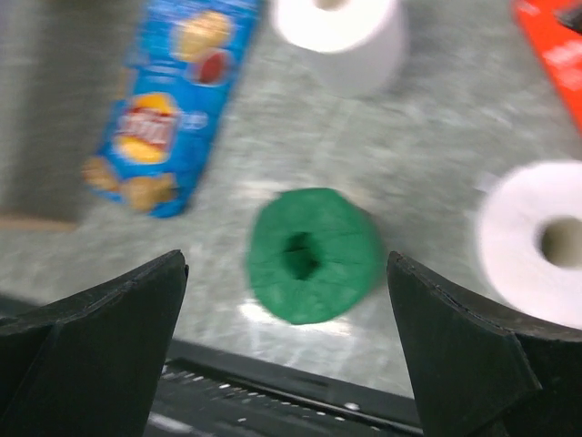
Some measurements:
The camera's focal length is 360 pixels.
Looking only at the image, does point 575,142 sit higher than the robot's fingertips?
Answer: yes
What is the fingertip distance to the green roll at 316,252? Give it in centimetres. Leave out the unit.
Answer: 14.7
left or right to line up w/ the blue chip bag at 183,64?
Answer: left
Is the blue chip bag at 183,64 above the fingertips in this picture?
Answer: yes
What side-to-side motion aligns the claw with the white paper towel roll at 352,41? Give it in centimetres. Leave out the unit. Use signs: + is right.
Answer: 4.9
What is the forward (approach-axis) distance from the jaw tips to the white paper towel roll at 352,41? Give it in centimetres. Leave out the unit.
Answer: 22.6
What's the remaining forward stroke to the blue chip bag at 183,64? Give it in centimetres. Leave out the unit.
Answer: 37.0
